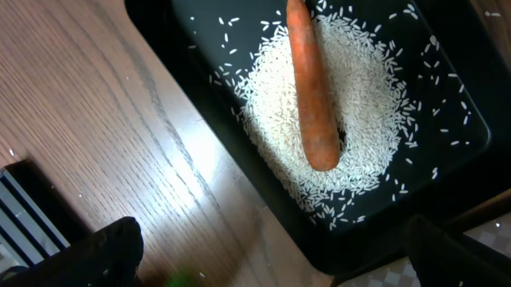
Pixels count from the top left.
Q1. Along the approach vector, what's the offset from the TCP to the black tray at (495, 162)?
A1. 0.115m

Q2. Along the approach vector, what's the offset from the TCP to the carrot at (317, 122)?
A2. 0.118m

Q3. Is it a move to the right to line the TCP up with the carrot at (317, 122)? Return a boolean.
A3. True

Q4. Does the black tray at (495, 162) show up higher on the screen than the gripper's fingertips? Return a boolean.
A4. True

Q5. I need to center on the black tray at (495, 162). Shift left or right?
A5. Right

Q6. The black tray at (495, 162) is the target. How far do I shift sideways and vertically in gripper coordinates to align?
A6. 0.177m to the right / 0.046m down

